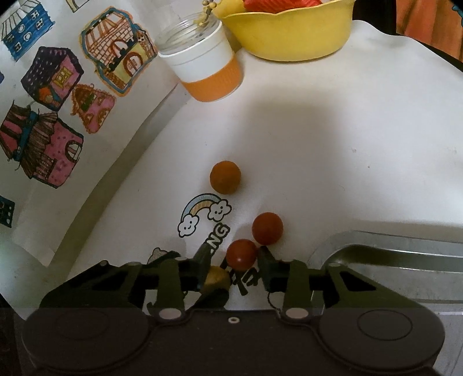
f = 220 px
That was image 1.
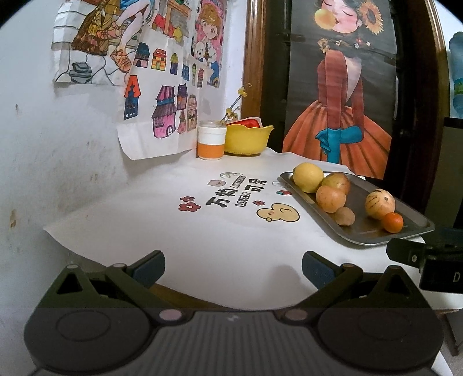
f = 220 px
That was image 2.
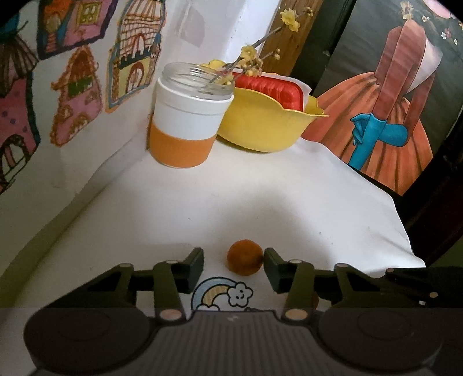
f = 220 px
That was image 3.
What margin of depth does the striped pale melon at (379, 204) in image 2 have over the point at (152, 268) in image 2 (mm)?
The offset in depth of the striped pale melon at (379, 204) in image 2 relative to the point at (152, 268) in image 2 is 153 millimeters.
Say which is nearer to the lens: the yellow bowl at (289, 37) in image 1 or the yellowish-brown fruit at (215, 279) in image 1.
Looking at the yellow bowl at (289, 37) in image 1 and the yellowish-brown fruit at (215, 279) in image 1, what sits nearer the lens is the yellowish-brown fruit.
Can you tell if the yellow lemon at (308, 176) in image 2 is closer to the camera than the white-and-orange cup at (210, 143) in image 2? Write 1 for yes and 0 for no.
1
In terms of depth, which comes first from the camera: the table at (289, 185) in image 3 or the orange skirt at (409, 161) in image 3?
Out of the table at (289, 185) in image 3 and the orange skirt at (409, 161) in image 3, closest to the camera is the table.
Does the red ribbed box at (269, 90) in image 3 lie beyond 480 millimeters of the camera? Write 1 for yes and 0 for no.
0
